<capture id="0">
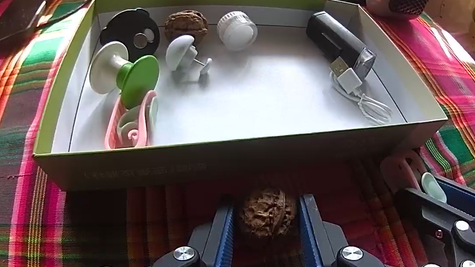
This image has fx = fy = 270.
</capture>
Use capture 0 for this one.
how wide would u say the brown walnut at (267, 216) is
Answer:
around 1.0 in
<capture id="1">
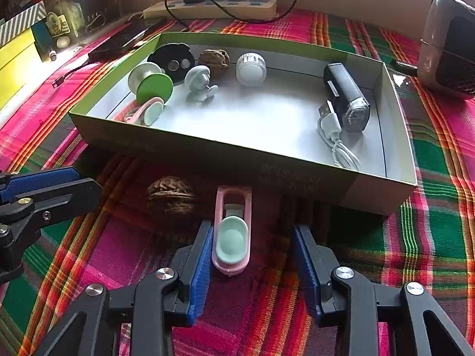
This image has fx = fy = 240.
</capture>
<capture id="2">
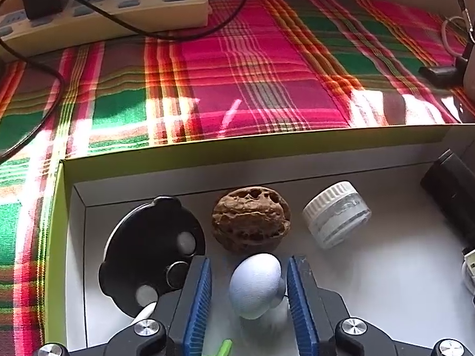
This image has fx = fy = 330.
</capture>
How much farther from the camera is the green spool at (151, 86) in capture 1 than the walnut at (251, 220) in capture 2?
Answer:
2.1 in
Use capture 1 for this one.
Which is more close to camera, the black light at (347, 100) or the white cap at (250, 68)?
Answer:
the black light
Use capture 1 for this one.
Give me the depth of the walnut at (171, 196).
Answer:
around 4.7 in
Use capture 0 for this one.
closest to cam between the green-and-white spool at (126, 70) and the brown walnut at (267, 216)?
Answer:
the brown walnut
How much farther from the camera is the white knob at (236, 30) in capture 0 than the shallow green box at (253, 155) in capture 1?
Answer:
2.4 in
